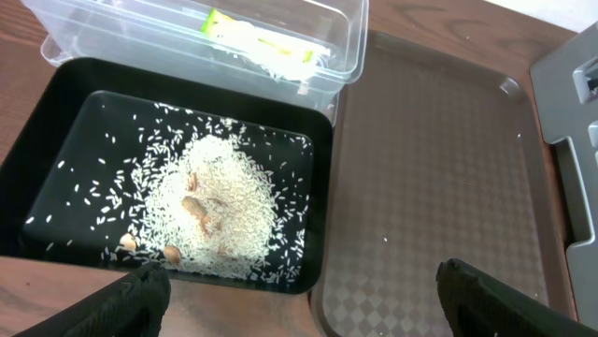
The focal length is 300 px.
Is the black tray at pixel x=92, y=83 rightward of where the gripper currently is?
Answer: no
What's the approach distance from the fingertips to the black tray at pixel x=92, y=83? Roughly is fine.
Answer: The black tray at pixel x=92, y=83 is 0.24 meters ahead.
